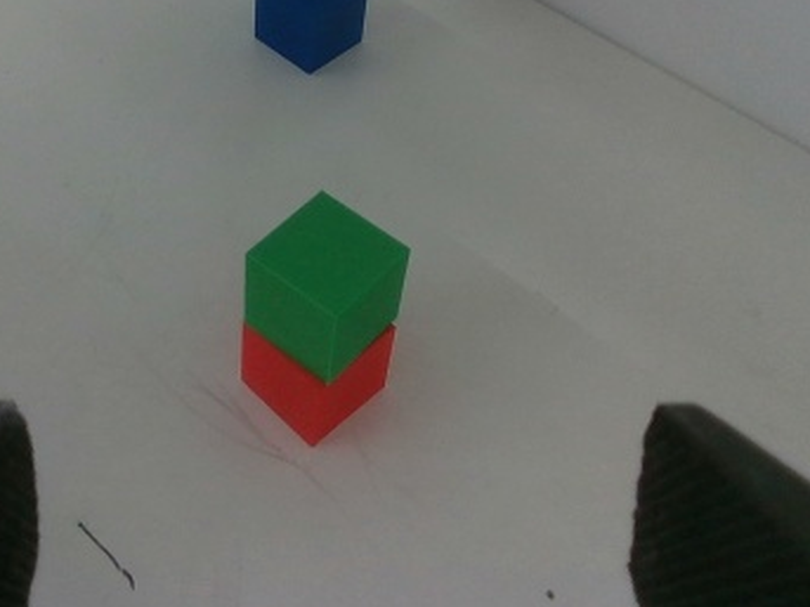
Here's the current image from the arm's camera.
The approach-axis offset between the TCP and the green cube is 0.298 m.
